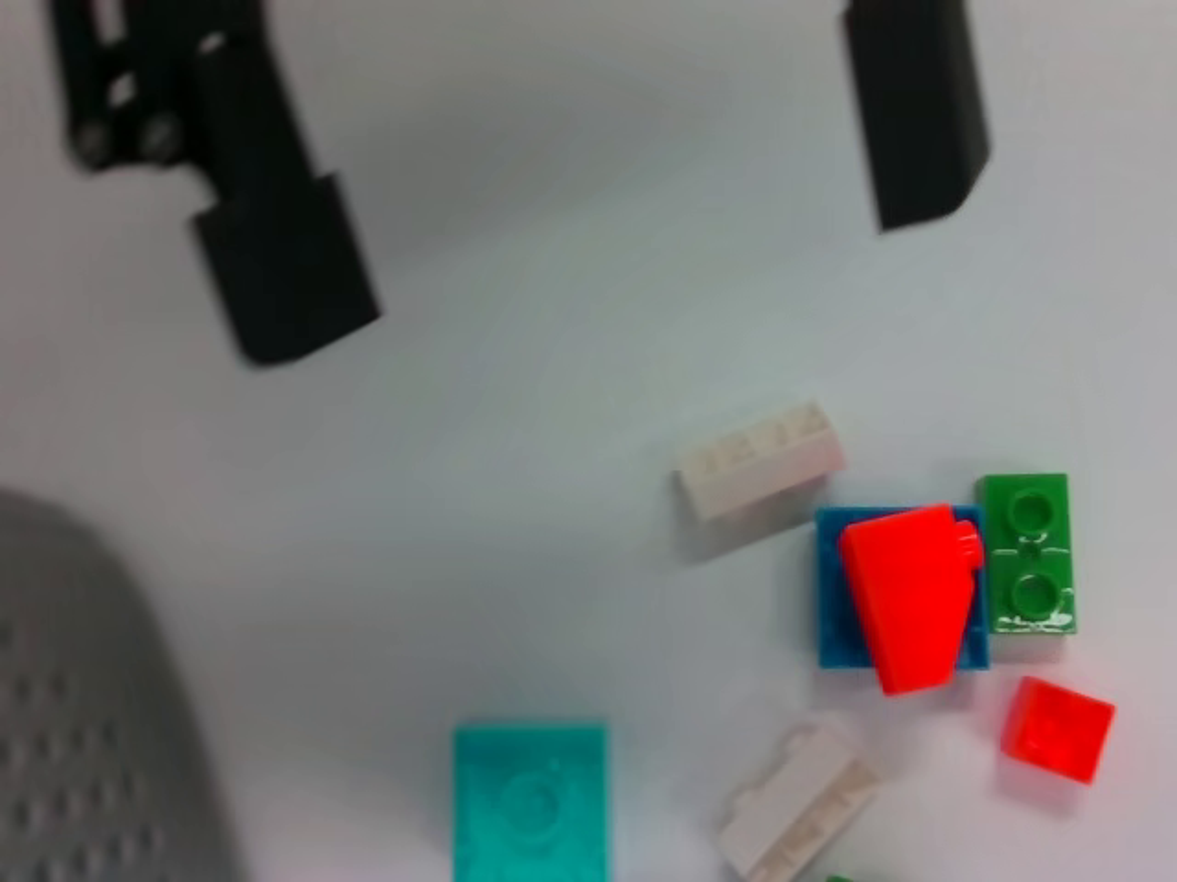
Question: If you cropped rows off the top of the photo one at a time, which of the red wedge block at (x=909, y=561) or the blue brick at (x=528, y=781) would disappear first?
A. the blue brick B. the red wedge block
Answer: B. the red wedge block

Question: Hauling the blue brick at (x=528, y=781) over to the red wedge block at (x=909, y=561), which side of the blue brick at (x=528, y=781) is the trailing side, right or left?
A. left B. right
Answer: A. left

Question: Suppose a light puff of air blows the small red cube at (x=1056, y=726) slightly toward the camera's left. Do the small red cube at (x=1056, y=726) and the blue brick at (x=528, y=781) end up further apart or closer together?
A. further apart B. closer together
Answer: B. closer together

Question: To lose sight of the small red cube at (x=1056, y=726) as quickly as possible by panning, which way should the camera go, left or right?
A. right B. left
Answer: B. left

